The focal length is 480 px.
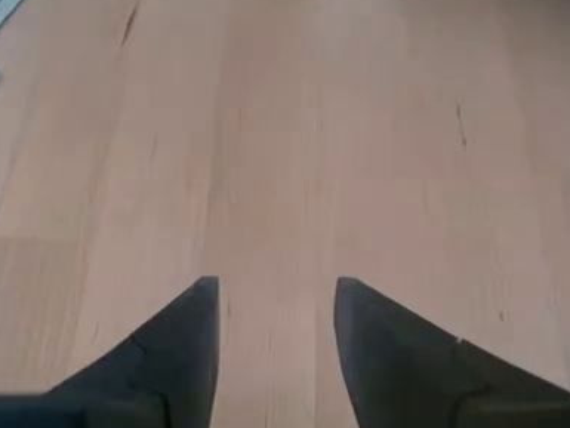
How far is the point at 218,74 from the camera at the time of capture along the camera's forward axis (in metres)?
0.24

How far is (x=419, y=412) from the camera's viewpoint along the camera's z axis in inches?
2.76

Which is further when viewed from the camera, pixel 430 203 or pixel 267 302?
pixel 430 203

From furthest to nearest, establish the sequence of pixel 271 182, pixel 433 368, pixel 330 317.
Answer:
pixel 271 182, pixel 330 317, pixel 433 368

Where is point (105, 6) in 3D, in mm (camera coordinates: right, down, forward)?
(-97, -113, 254)

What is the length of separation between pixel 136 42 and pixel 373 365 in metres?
0.22

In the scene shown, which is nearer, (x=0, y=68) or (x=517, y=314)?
(x=517, y=314)

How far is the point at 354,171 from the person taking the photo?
0.22 meters

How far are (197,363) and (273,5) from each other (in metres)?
0.23

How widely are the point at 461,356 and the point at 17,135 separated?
21.8 centimetres

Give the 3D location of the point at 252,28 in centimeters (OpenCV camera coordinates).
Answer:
(-1.8, -9.6, 25.3)

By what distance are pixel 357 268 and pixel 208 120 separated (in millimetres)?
97

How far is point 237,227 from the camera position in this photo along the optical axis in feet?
0.67

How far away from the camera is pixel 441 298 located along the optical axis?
0.20 metres

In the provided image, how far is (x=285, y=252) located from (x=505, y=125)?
12.1cm

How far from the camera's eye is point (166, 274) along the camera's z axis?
193mm

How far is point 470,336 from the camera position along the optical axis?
19.2cm

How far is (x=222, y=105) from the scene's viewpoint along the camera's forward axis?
23.1 centimetres

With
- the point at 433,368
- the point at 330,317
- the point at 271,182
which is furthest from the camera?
the point at 271,182

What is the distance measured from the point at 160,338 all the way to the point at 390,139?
17.7 centimetres

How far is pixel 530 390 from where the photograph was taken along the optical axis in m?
0.07

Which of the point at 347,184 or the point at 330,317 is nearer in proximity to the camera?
the point at 330,317

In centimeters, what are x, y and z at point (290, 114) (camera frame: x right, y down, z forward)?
(0.2, -4.7, 23.1)
